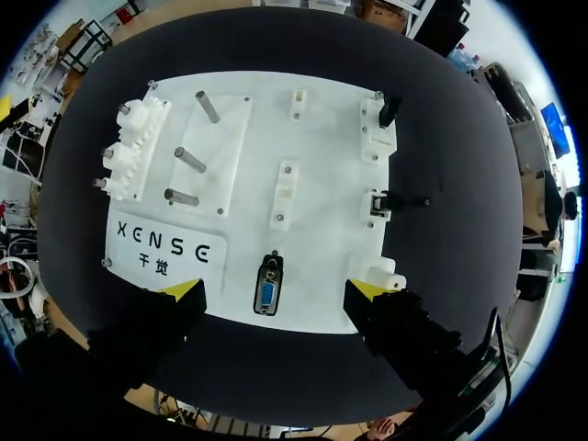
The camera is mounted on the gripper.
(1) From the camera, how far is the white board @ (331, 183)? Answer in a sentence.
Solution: The camera is separated from the white board @ (331, 183) by 0.162 m.
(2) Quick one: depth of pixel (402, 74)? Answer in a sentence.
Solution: The estimated depth of pixel (402, 74) from the camera is 0.181 m.
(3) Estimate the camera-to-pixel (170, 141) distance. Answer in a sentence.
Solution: The distance from the camera to pixel (170, 141) is 0.165 m.
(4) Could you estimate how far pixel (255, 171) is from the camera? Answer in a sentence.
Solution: The range from the camera to pixel (255, 171) is 0.163 m.
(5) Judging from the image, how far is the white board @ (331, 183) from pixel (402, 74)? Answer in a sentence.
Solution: distance from the white board @ (331, 183) to pixel (402, 74) is roughly 0.214 m
